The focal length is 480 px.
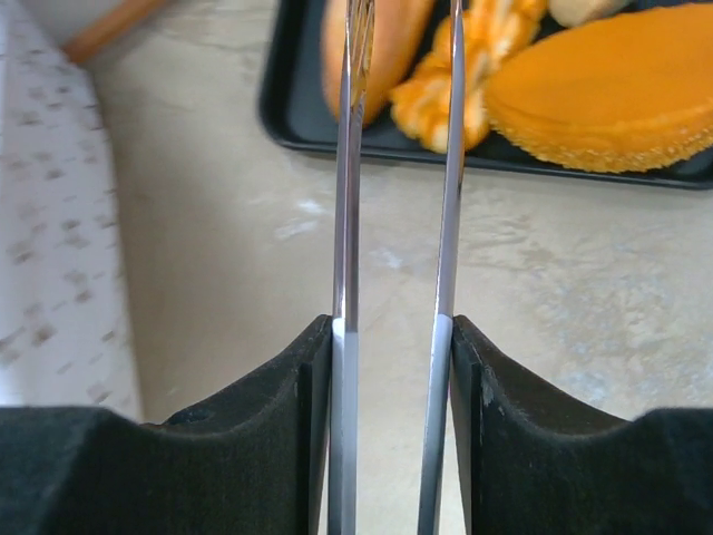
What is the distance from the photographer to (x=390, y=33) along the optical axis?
0.323m

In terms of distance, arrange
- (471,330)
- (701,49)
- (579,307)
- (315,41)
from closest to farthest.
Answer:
(471,330), (701,49), (579,307), (315,41)

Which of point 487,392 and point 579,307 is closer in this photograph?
point 487,392

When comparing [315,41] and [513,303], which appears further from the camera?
[315,41]

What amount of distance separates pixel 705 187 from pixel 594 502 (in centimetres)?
31.6

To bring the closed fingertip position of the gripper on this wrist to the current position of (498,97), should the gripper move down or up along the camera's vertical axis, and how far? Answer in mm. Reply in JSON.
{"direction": "up", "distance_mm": 123}

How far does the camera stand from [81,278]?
30.8cm

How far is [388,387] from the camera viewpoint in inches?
13.16

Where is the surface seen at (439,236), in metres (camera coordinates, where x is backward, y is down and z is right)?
(-0.342, -0.022, 0.060)

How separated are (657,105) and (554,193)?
0.286 feet

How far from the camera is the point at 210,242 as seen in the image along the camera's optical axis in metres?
0.384

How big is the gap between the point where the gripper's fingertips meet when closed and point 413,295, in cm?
19.3

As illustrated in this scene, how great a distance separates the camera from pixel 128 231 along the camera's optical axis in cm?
40.2

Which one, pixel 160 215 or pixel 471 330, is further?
pixel 160 215

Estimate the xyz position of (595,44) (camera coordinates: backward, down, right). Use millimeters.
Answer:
(-282, -137, 146)

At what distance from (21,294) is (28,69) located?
16.7cm

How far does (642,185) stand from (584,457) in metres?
0.312

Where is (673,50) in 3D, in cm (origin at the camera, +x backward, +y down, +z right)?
(-26.2, -12.6, 18.3)

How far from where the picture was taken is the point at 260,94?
1.200 ft

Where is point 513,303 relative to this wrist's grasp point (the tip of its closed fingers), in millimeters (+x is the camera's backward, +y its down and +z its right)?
(-173, 7, 96)

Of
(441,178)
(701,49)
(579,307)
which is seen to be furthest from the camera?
(441,178)

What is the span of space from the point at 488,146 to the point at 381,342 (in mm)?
158

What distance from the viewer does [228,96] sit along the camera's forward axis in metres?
0.400

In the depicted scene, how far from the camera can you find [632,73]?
0.266 meters

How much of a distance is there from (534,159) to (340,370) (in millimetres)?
254

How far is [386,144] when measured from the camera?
35.9 centimetres

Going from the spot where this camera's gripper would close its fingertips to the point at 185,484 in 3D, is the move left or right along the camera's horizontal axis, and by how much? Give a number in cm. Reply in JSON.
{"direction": "left", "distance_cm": 2.9}
